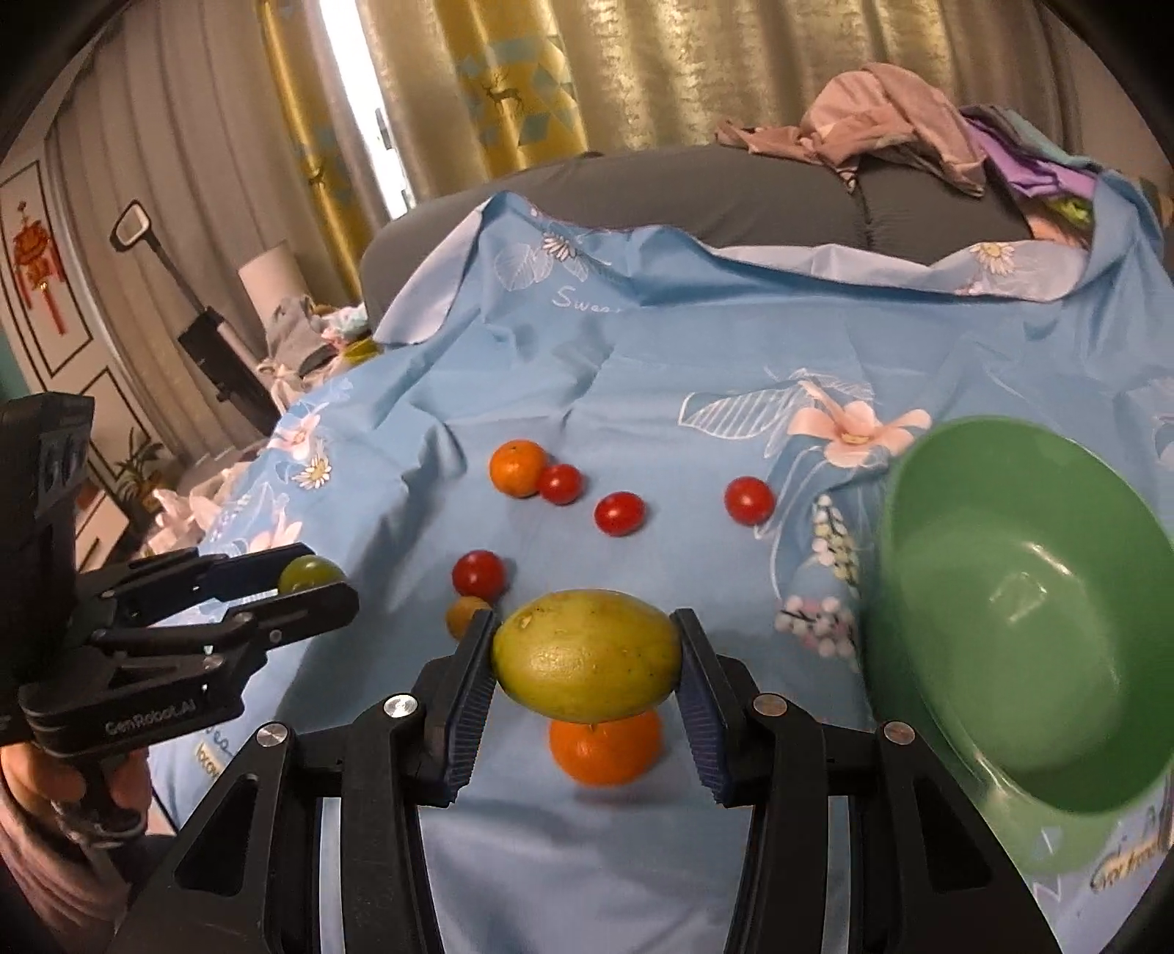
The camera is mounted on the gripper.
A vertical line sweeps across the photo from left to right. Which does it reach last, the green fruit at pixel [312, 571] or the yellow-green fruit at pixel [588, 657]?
The yellow-green fruit
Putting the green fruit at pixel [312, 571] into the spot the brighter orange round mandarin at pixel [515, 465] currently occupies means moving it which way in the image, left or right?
Right
